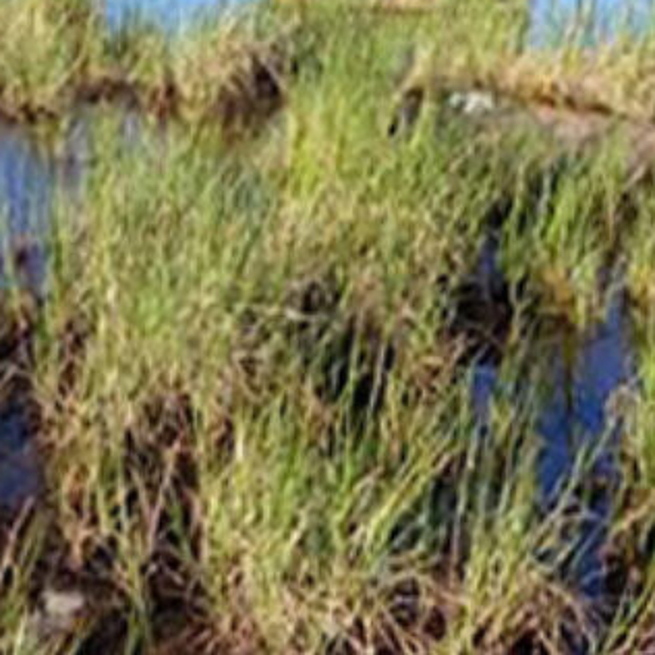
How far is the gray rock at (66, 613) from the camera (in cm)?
628.9
